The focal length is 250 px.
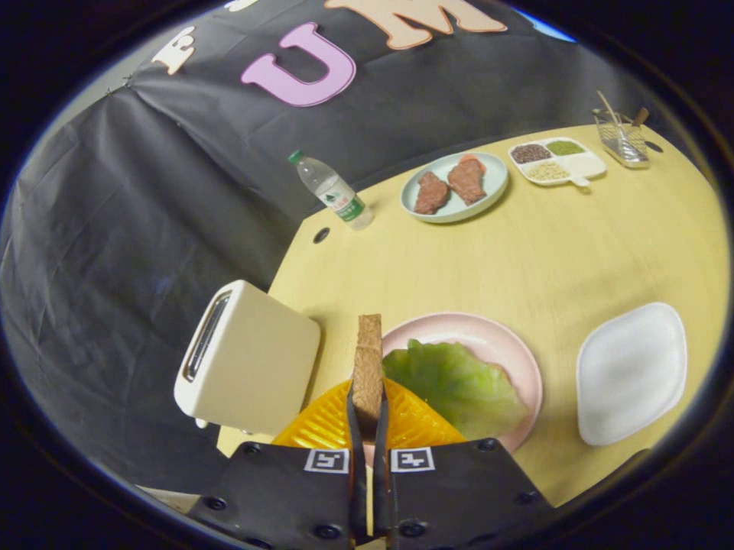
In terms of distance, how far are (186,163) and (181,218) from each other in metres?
0.227

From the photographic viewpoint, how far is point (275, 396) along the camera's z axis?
0.917 feet

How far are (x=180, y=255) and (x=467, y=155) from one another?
0.821 m

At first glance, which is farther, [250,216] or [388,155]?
[250,216]

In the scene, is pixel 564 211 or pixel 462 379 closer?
pixel 462 379

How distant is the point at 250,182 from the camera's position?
0.753m

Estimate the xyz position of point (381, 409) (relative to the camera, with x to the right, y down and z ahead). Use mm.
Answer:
(7, 70, 99)

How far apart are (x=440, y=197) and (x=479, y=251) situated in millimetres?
149

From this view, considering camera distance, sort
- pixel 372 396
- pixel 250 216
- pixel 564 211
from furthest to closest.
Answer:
pixel 250 216
pixel 564 211
pixel 372 396

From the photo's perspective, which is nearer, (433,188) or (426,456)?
(426,456)

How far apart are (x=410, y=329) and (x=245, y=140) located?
0.788m

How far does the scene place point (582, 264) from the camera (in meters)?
0.207

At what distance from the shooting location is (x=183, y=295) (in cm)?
59.9

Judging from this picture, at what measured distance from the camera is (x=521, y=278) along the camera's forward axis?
0.249m

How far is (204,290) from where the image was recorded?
2.152 feet

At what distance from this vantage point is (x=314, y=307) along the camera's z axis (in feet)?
1.438

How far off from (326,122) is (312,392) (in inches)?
28.00

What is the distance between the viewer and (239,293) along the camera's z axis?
28.0 centimetres

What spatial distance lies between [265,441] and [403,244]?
1.430 feet

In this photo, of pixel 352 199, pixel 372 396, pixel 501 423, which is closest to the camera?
pixel 372 396

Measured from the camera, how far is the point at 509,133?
45.0cm

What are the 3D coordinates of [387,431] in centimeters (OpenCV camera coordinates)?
(0.8, 7.2, 8.2)

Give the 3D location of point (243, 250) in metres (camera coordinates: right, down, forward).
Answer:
(-0.419, -0.100, 0.777)
